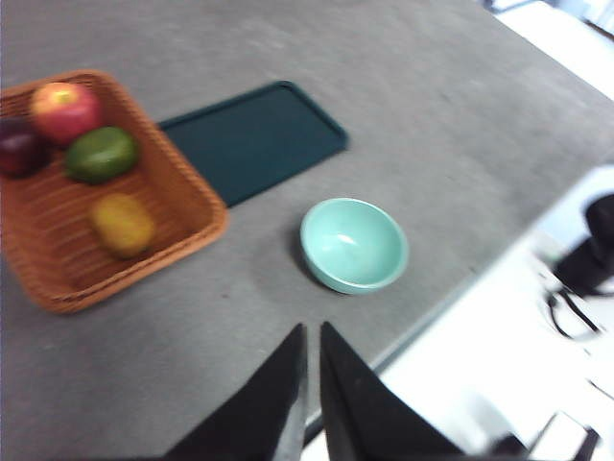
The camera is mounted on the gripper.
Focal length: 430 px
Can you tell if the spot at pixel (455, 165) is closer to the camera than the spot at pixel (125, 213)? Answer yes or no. no
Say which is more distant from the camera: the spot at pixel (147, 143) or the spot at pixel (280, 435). the spot at pixel (147, 143)
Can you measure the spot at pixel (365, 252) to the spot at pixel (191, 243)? 21.6 cm
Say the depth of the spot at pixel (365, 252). 54.4 cm
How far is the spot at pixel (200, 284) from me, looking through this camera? 48.1 cm
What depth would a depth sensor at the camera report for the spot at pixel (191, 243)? 43.7 cm
